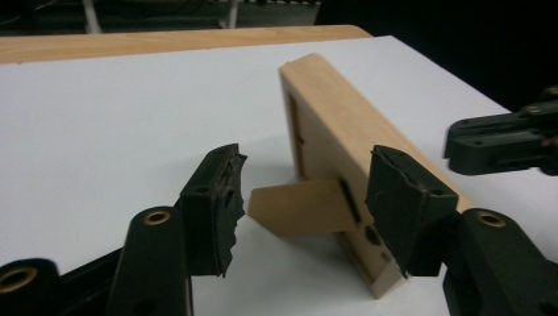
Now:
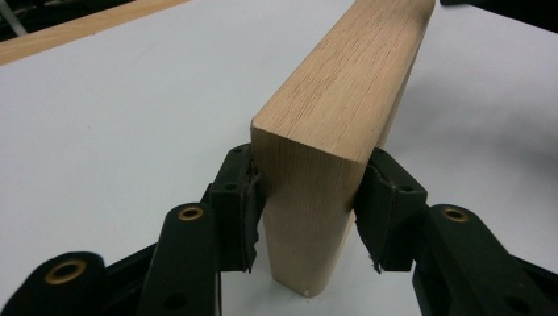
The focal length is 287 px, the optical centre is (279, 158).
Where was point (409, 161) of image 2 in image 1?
hidden
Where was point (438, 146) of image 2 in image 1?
hidden
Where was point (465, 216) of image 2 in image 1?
on the gripper
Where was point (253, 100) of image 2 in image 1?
hidden
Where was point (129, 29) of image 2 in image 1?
[236, 53]
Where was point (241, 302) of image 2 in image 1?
[328, 302]
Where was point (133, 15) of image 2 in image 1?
[233, 40]
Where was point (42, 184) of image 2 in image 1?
[170, 162]
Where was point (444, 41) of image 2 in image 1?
hidden
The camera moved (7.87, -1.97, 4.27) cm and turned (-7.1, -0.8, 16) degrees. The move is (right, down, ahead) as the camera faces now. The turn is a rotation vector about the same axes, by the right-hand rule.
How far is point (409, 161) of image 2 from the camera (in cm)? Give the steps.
In image 1: hidden, so can't triangulate
Depth ≈ 22.1 cm
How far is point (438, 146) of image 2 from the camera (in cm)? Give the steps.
In image 1: hidden, so can't triangulate
Depth ≈ 23.2 cm
